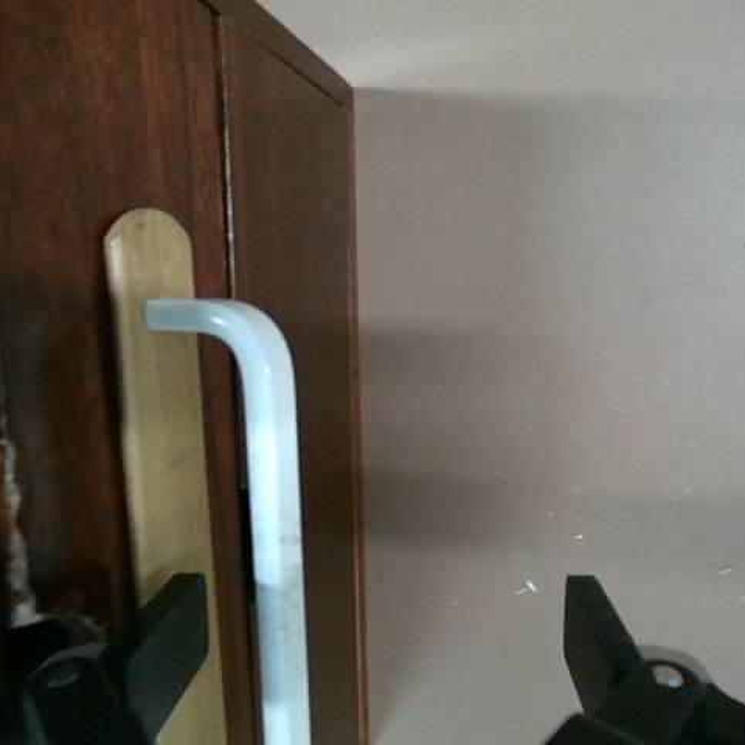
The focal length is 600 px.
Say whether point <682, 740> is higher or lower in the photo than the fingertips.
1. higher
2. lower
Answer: 2. lower
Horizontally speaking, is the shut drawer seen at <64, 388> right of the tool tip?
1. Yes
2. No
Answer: 2. No
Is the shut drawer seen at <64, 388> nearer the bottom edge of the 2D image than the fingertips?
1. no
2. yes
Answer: 1. no
